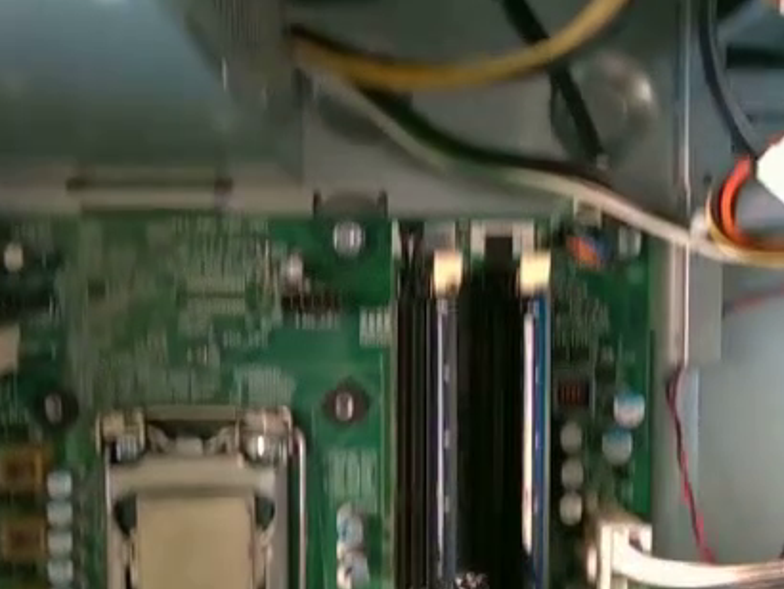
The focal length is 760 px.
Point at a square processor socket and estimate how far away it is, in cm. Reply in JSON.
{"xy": [192, 544], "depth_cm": 19.4}
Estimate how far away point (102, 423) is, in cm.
19.3
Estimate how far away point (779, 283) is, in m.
0.214
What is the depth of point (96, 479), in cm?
19.4
